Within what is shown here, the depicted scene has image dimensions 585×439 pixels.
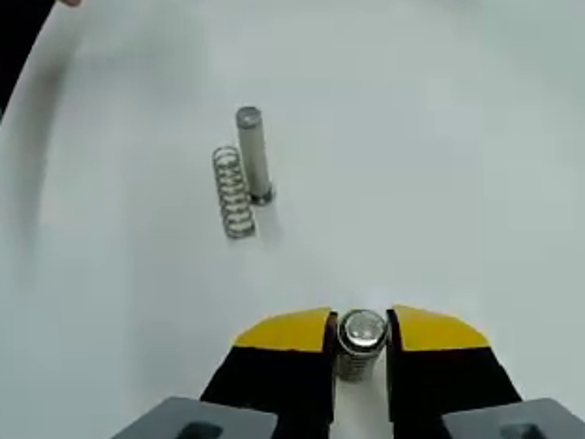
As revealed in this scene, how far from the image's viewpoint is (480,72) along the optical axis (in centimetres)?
27.3

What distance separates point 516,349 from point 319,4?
1.092ft

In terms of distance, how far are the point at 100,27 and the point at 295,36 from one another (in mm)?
203

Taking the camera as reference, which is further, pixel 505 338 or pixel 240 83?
pixel 240 83

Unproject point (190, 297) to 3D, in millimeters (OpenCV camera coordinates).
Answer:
(-48, 38, 181)

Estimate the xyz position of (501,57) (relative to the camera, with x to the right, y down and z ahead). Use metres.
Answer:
(0.179, -0.135, 0.286)

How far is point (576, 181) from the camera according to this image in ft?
0.68

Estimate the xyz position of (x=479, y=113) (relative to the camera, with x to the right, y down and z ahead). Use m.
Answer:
(0.128, -0.070, 0.245)

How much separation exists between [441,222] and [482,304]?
0.165 feet

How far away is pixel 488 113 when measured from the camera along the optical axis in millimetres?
245

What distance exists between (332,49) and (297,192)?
0.14m

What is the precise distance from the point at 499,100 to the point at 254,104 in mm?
178

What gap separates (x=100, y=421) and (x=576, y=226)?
0.27 metres

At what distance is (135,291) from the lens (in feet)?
0.60

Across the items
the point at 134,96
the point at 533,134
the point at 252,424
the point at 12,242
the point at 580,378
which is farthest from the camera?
the point at 134,96

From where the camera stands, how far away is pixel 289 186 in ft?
0.71

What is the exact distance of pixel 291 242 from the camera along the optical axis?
0.644 ft

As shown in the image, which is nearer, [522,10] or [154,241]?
[154,241]

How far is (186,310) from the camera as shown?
0.18 meters

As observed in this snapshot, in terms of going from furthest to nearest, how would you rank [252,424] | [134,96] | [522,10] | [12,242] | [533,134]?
[522,10] → [134,96] → [533,134] → [12,242] → [252,424]

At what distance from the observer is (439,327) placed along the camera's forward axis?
97mm

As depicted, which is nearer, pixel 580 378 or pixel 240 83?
pixel 580 378

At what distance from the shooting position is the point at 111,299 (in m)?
0.18
